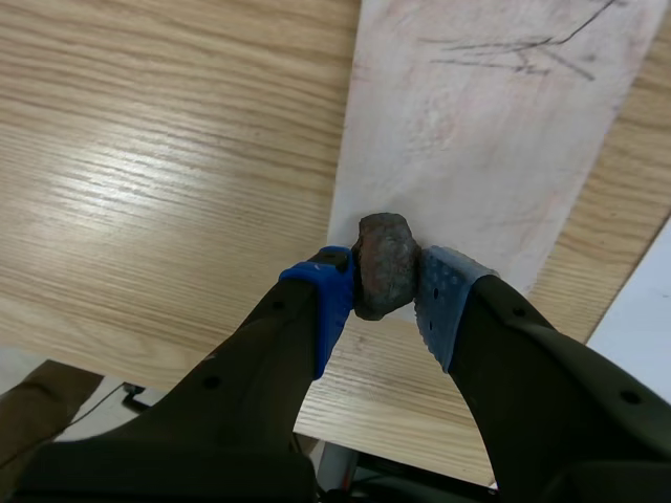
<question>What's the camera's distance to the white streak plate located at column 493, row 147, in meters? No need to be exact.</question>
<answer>0.10 metres</answer>
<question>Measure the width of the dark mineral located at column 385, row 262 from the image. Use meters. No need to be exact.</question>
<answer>0.02 metres</answer>
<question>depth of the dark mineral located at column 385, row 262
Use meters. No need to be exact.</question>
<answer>0.13 metres</answer>
